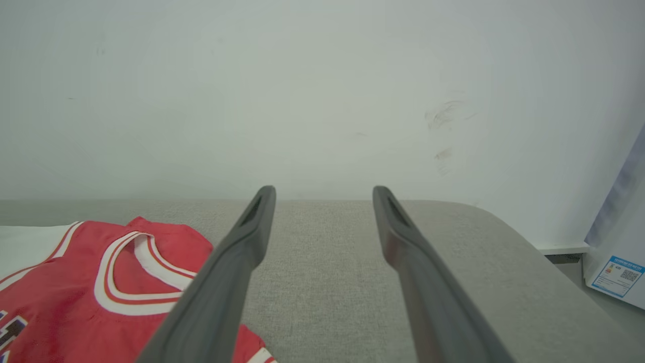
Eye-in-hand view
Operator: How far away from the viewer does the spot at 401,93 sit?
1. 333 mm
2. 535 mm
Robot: 2
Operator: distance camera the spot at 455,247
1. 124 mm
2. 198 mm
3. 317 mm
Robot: 3
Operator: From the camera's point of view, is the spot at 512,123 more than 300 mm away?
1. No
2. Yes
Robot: 2
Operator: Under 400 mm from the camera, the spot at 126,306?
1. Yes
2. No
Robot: 1
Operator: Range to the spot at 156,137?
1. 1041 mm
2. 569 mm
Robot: 2
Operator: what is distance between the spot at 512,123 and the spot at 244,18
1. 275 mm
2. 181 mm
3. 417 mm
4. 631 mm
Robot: 4
